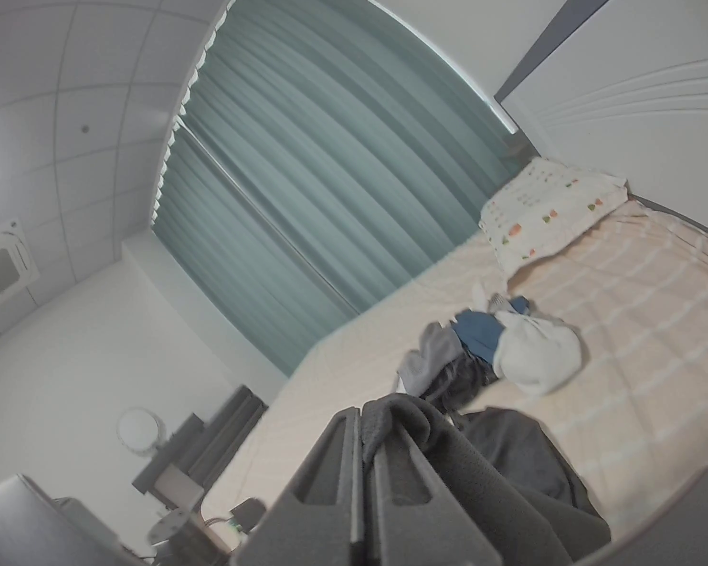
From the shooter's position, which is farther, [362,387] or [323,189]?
[323,189]

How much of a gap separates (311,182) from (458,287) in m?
1.33

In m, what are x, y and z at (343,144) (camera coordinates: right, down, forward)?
(-0.068, -0.920, 1.515)

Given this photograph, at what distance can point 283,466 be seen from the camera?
773mm

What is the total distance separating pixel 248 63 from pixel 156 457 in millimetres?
3519

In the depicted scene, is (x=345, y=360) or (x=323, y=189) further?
(x=323, y=189)

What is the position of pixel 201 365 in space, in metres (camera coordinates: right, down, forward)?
(-1.886, 1.021, 2.681)

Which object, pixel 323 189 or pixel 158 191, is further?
pixel 158 191

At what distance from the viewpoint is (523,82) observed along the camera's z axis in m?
0.52

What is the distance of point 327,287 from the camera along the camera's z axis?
2.13 metres

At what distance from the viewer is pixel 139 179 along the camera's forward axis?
2.02m

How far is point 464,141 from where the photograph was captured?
50.42 inches

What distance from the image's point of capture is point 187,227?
2.47 metres

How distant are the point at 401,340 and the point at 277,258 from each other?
5.265 feet

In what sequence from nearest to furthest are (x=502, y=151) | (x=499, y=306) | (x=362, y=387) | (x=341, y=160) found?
(x=499, y=306) → (x=362, y=387) → (x=502, y=151) → (x=341, y=160)

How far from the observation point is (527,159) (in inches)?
39.25

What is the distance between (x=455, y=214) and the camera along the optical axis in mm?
1501

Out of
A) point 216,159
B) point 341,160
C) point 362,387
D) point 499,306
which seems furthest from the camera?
point 216,159

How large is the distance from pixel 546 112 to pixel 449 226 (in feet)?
3.36

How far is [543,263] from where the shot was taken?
0.57 meters

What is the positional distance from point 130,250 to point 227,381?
207.4cm

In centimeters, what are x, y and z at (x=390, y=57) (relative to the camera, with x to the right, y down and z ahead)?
(21.5, -135.6, 115.4)

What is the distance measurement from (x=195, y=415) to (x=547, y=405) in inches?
115.98
